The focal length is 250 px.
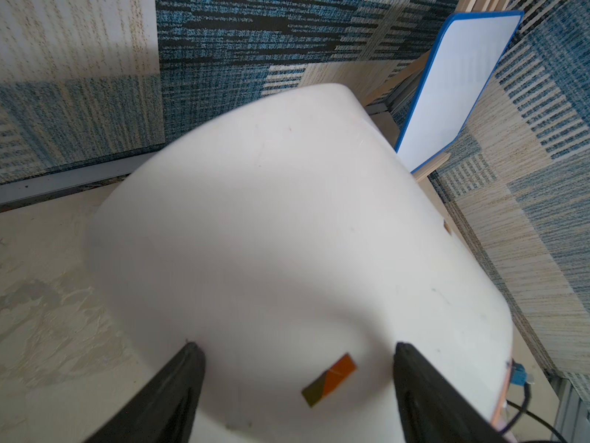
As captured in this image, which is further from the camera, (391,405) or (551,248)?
(551,248)

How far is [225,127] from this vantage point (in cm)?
10.7

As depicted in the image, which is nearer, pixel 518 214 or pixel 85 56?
pixel 85 56

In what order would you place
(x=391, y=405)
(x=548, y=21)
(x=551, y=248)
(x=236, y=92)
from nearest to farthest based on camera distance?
(x=391, y=405) → (x=236, y=92) → (x=548, y=21) → (x=551, y=248)

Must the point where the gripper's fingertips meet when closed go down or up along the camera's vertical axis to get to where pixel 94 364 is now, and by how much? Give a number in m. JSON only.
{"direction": "down", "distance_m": 0.081}

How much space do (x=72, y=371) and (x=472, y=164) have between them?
737 millimetres

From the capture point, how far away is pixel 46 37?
19.1 cm

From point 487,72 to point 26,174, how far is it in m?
0.668

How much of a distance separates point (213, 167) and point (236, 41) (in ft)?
0.796

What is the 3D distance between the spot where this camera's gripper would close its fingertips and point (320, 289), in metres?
0.024

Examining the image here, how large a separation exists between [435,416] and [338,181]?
0.286 ft

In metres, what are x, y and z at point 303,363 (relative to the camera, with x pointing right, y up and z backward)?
(0.003, -0.049, -0.094)

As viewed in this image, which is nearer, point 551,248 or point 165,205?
point 165,205

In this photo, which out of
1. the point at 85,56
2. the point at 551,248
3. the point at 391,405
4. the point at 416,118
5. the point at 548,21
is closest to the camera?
the point at 391,405

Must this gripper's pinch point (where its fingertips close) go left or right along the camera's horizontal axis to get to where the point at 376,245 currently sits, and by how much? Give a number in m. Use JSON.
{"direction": "right", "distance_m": 0.035}

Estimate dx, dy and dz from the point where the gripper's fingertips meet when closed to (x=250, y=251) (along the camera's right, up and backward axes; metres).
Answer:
(-0.020, 0.037, -0.004)

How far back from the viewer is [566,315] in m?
0.513

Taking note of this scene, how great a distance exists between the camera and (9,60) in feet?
0.630

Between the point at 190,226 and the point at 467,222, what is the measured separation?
2.281ft

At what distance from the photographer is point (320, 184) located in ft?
0.376

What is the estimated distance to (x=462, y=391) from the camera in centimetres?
10.1

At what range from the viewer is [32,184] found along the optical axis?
28.2cm

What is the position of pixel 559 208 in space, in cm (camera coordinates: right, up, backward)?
(51.1, 2.5, -46.2)

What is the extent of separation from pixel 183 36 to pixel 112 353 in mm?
302

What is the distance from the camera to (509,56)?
1.454 feet

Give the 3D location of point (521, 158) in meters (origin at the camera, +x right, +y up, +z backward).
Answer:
(0.457, 0.119, -0.481)

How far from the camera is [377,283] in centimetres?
10.5
